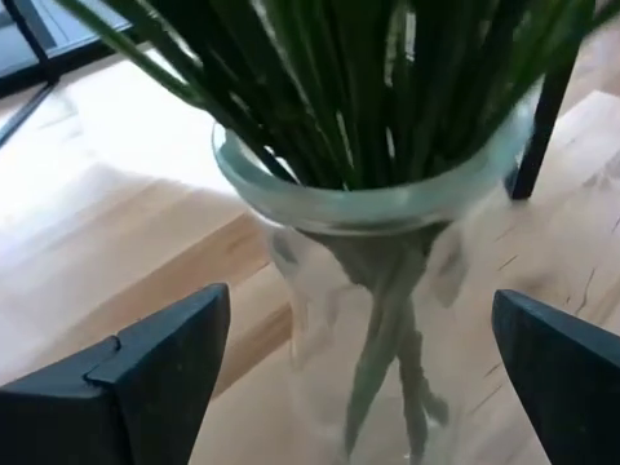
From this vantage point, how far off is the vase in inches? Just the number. 6.7
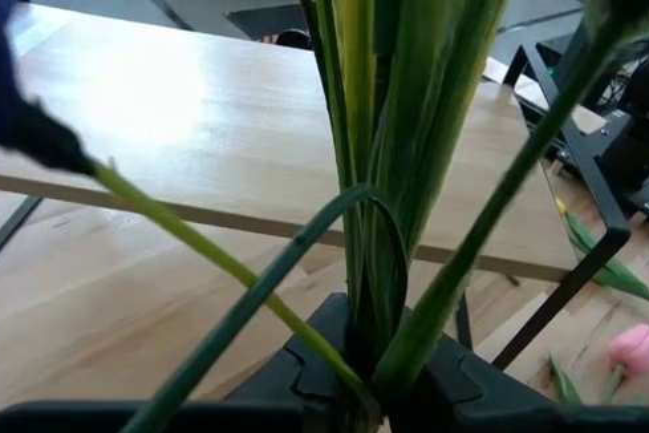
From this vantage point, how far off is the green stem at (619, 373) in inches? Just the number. 13.5
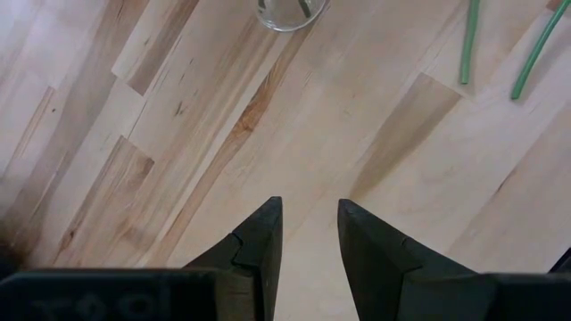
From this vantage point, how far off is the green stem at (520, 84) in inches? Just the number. 7.1
